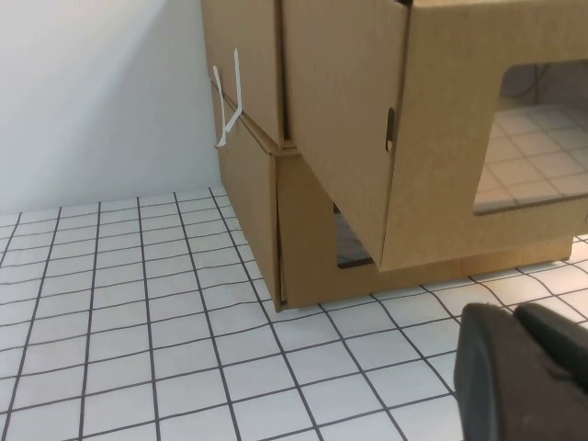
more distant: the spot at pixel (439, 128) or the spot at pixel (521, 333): The spot at pixel (439, 128).
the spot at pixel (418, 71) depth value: 0.215m.
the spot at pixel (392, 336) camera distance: 0.437m.
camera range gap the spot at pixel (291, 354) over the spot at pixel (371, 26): 0.192m.
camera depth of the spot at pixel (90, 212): 0.725m.
